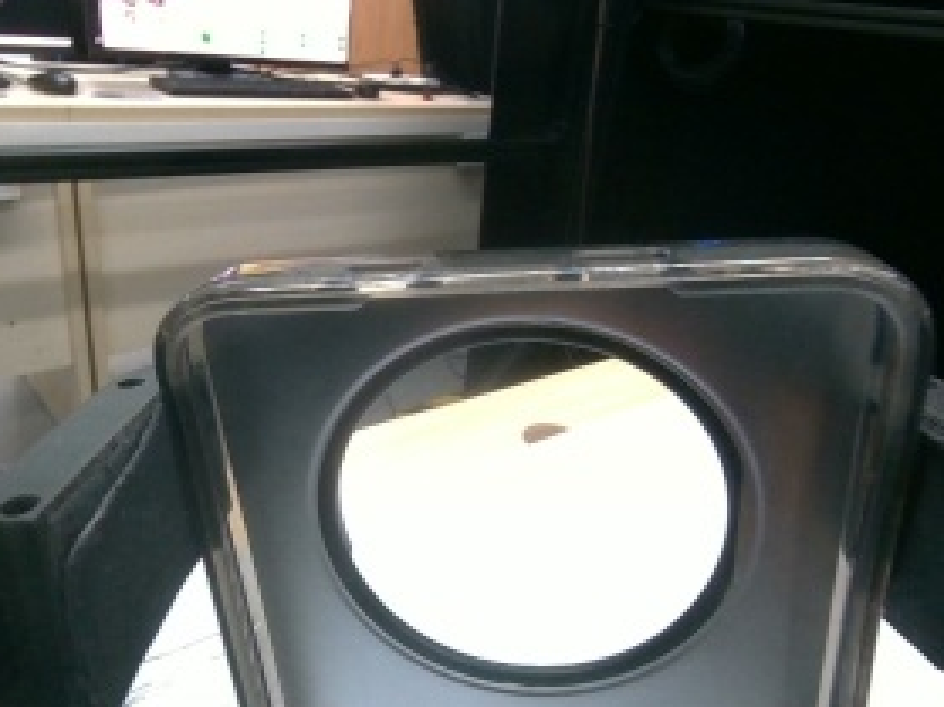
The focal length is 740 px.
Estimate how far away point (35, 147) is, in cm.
93.8
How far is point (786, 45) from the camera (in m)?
1.379
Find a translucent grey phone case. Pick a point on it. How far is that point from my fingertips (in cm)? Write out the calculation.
Where the fingertips would meet: at (506, 396), depth ≈ 11.4 cm
Translucent grey phone case: at (346, 363), depth ≈ 7.8 cm
Forward = object depth − fingertip depth = 7.8 − 11.4 = -3.6 cm
Right of the fingertips ≈ -2.0 cm
Down from the fingertips ≈ -0.6 cm
Straight-line distance = √(forward² + right² + down²) = √((-3.6)² + (-2.0)² + (-0.6)²) = 4.2 cm
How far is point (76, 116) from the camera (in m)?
1.268
